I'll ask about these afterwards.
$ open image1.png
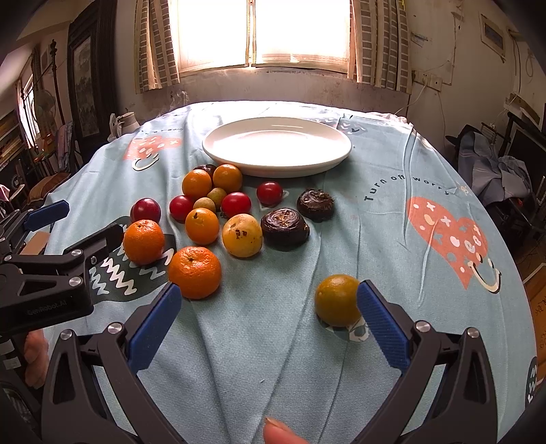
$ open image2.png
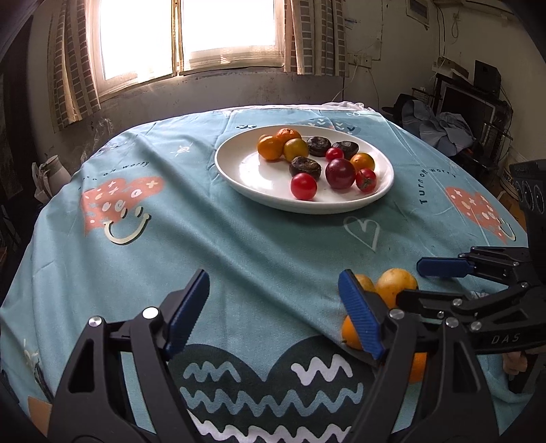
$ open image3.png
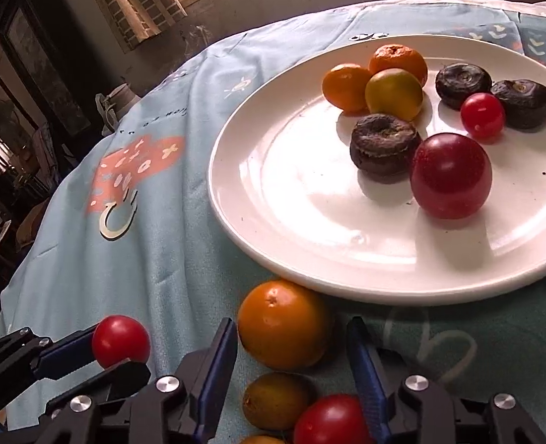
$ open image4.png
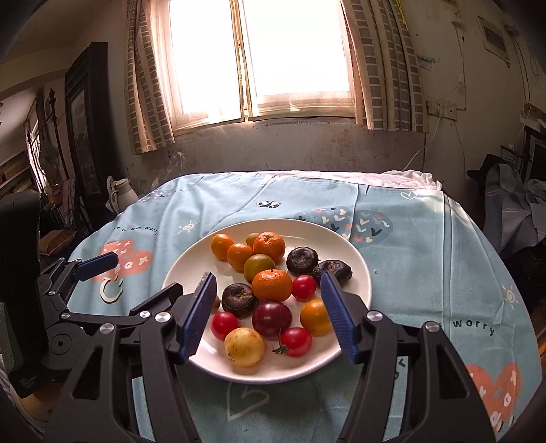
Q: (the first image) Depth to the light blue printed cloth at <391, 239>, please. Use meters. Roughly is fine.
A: Maybe 0.19 meters.
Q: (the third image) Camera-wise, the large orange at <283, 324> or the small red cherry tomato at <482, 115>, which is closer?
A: The large orange is nearer.
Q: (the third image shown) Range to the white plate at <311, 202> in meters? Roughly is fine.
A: That's 0.17 meters.
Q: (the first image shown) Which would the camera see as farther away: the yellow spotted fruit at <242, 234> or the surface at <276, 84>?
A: The surface at <276, 84> is farther.
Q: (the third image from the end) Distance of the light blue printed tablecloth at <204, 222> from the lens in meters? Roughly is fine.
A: I'd say 0.21 meters.
